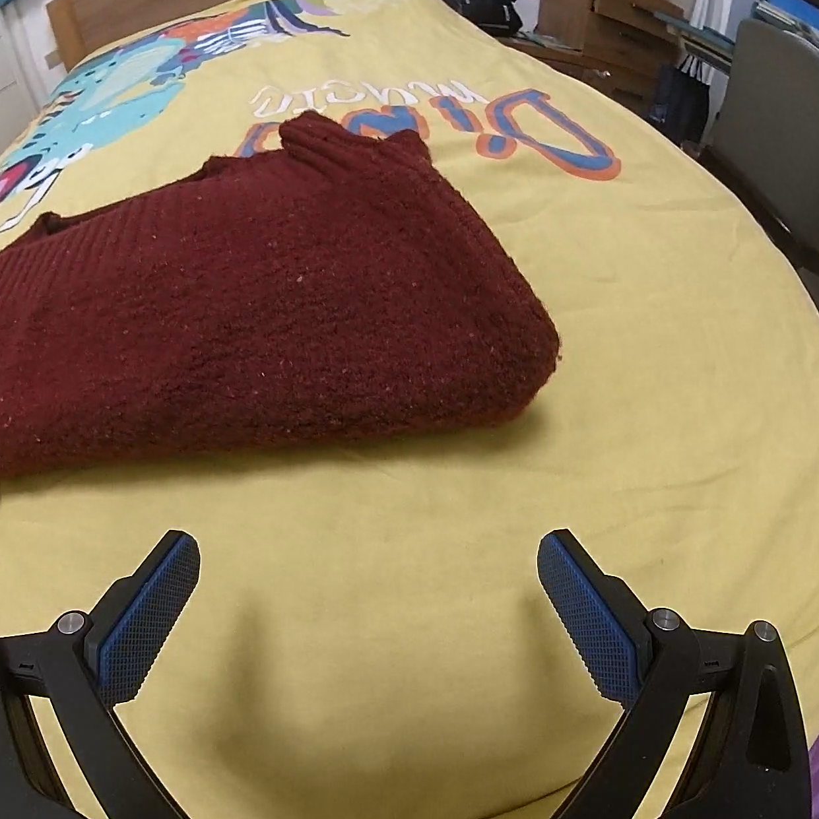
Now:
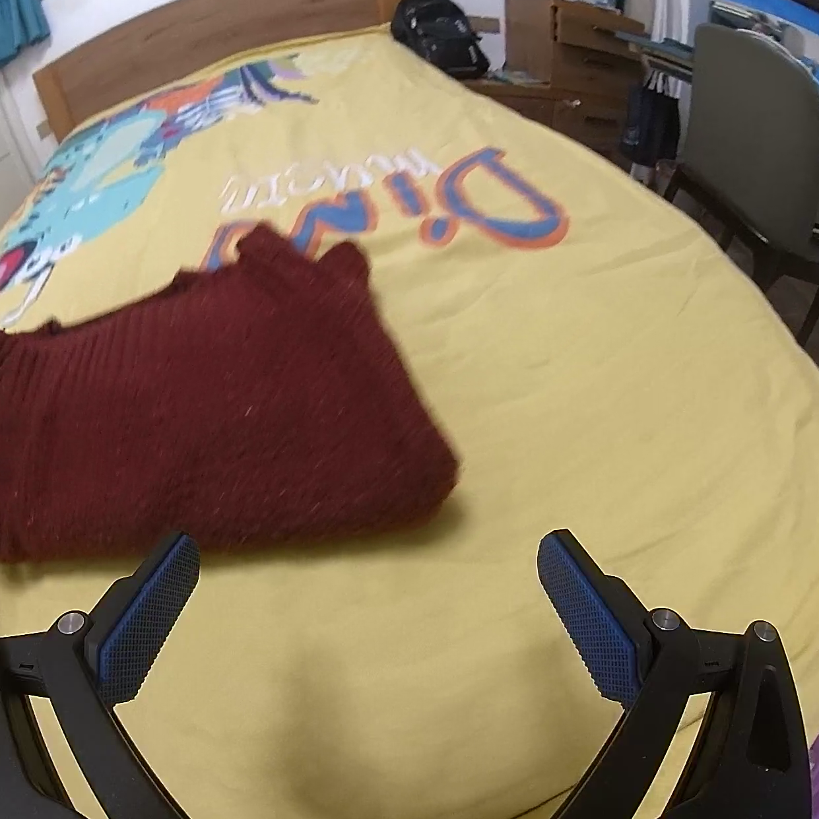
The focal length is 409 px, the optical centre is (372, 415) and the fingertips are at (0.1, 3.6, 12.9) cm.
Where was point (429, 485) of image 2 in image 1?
[529, 366]
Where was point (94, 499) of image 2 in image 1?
[89, 388]
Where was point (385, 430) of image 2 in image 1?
[474, 302]
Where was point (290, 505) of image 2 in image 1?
[355, 386]
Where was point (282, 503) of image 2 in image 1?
[343, 383]
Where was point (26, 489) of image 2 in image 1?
[4, 388]
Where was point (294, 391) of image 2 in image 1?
[357, 260]
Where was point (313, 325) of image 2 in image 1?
[377, 196]
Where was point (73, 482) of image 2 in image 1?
[65, 371]
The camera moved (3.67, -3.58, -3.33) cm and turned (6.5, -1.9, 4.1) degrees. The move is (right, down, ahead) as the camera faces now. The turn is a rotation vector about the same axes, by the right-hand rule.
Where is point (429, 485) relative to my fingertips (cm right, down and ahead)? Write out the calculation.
In image 1: (529, 366)
Lens distortion: small
Corrected for the turn = (529, 366) rotated by (-6.5, 1.9, -4.1) degrees = (541, 401)
Shift in x = 541 - 429 = 112 px
Pixels from centre = 541 - 372 = 169 px
Depth = (focal length * move right - pixels from centre * move ahead) / shift = (409 * 3.67 - 169 * (-3.33)) / 112 = (1501.03 - (-562.77)) / 112 = 2063.8 / 112 = 18.4 cm
Right of the camera = (x - centre x) * depth / focal length = (429 - 372) * 18.4 / 409 = 2.6 cm
Down from the camera = (y - centre y) * depth / focal length = (485 - 415) * 18.4 / 409 = 3.1 cm
Offset = (right, down, depth) - fingertips = (2.6, 3.1, 18.4) - (0.1, 3.6, 12.9) = (2.5, -0.5, 5.5) cm
Between the fingers? no
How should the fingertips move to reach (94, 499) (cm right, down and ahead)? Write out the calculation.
In image 1: (89, 388)
Lens distortion: too large to triangulate
Depth by eye ~ 19.8 cm
Right of the camera ~ -16.6 cm
Down from the camera ~ 5.0 cm
Offset = (right, down, depth) - fingertips = (-16.6, 5.0, 19.8) - (0.1, 3.6, 12.9) = (-16.7, 1.4, 6.9) cm
Between the fingers? no
